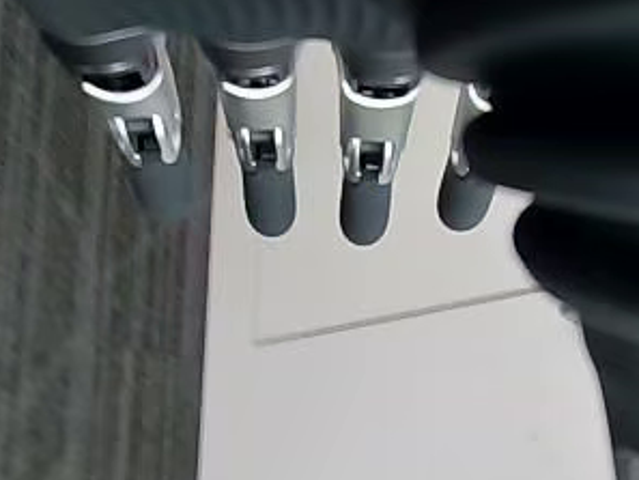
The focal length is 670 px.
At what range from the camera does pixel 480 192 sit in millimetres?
153

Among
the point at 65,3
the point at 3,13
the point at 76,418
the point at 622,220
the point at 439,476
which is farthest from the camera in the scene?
the point at 3,13

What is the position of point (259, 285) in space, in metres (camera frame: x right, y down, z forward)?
(-0.069, 0.052, 0.768)

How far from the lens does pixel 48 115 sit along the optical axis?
73.8cm

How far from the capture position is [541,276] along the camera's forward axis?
0.210 feet

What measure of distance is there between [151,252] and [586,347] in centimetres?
74.6

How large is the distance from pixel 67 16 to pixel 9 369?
2.054 feet

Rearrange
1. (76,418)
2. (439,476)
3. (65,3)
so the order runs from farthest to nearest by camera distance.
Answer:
(76,418) > (439,476) > (65,3)

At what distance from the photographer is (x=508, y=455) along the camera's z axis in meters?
0.477

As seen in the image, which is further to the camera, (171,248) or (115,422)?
(171,248)

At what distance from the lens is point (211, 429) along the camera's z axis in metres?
0.765

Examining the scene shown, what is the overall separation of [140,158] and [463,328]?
1.397 feet

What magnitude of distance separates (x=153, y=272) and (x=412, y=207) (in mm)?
314

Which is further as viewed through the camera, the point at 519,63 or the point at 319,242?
the point at 319,242

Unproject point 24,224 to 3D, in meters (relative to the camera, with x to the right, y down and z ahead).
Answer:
(-0.284, -0.010, 0.689)

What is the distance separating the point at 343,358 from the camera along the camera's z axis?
63.7 cm

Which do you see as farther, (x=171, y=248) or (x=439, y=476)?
(x=171, y=248)

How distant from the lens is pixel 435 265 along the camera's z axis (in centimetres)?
58.4

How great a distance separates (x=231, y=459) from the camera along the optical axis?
2.376ft

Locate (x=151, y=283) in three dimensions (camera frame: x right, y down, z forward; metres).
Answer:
(-0.187, 0.050, 0.765)

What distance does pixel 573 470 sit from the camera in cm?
43.8

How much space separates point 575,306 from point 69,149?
2.439ft

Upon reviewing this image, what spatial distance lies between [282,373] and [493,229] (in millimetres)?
279
